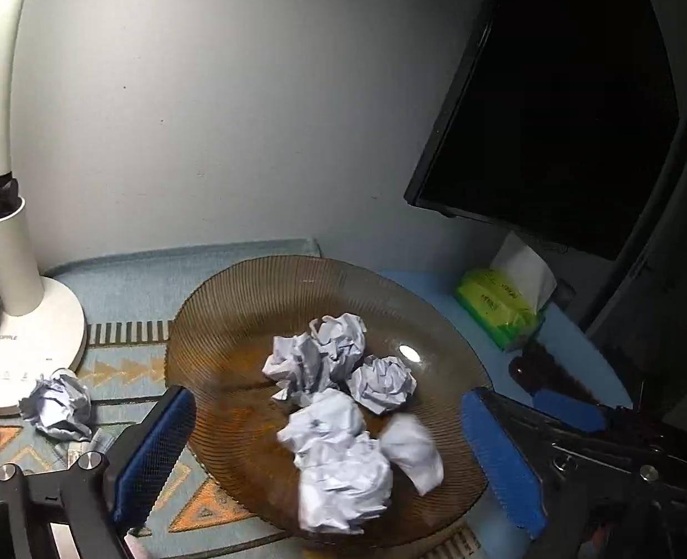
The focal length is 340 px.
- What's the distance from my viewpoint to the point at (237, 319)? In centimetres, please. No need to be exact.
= 30
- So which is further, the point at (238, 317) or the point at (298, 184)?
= point at (298, 184)
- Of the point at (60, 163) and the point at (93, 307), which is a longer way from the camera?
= point at (93, 307)
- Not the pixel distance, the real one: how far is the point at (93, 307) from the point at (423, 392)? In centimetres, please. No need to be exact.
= 34
